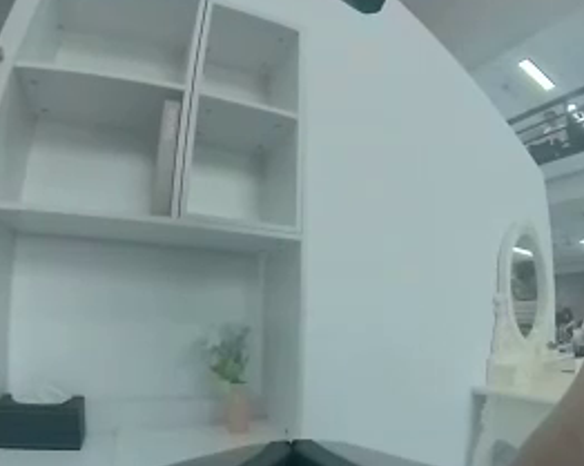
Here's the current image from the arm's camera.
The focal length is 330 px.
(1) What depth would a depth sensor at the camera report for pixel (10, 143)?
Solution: 633 mm
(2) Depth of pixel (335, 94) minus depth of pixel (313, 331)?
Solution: 258 mm
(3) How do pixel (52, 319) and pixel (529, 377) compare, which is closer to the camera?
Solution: pixel (52, 319)
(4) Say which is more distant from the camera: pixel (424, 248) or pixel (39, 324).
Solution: pixel (424, 248)
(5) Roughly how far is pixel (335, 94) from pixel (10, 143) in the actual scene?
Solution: 1088 mm
